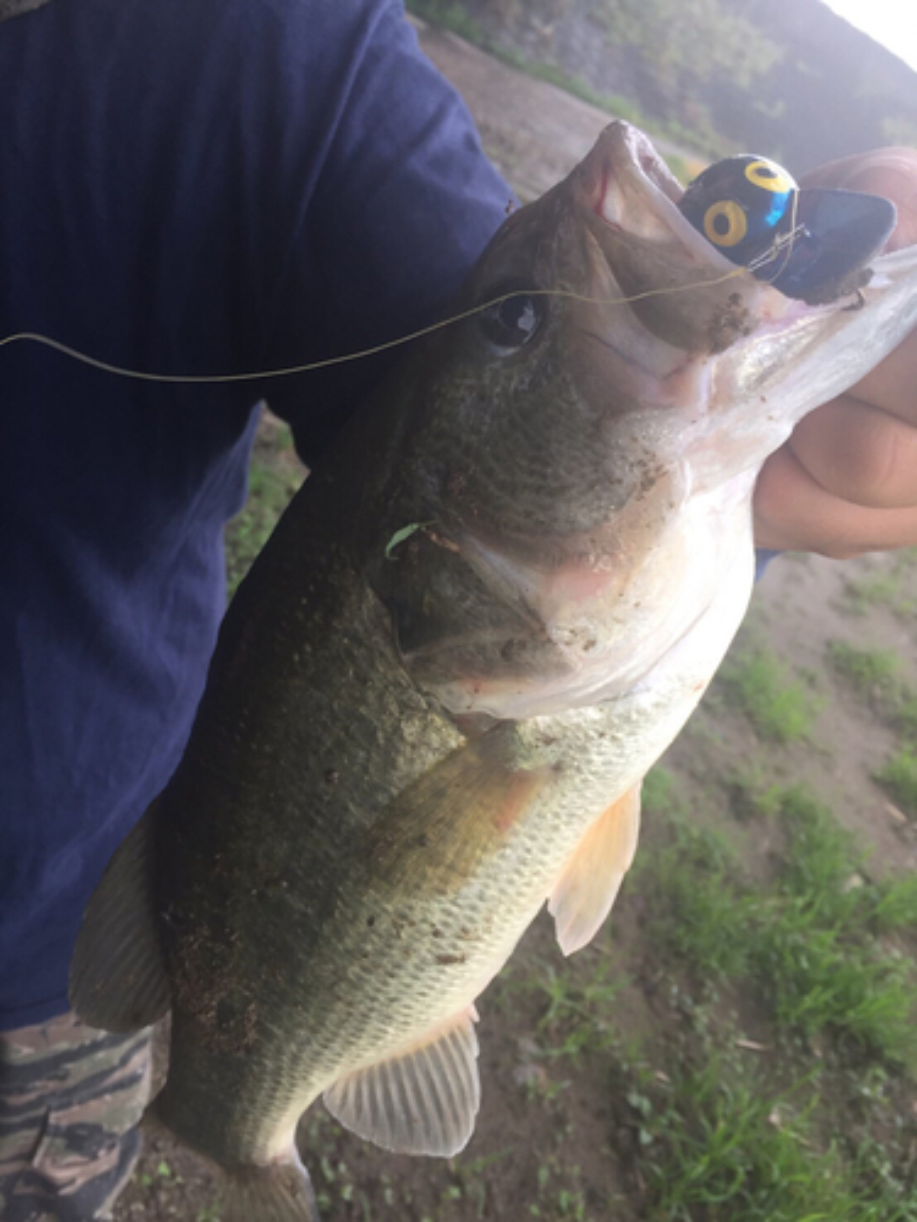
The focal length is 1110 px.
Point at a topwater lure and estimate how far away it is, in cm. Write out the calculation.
Pixel: (788, 226)
Opposite edges: (685, 191), (871, 255)
Apparent span = √((871 - 685)² + (255 - 191)²) = 197 px
Actual span ≈ 5.0 cm
Distance from the camera = focal length · actual span / apparent span = 1110 · 5.0 / 197 = 28.2 cm
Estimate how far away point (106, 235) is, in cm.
39.7
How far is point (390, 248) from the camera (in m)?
0.362
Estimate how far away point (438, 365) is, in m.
0.335
